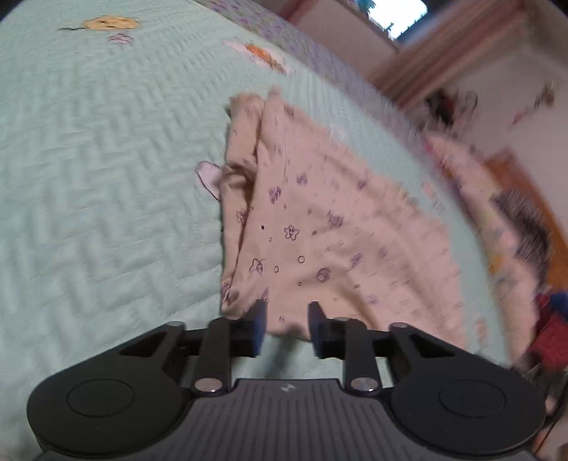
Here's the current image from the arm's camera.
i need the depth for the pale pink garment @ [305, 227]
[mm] roughly 232mm
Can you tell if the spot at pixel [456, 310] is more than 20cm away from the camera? yes
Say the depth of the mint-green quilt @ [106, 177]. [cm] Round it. roughly 14cm
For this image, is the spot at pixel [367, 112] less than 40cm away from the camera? no
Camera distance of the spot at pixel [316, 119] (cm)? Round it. roughly 42cm
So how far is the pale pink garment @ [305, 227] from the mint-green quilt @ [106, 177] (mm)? roughly 165mm
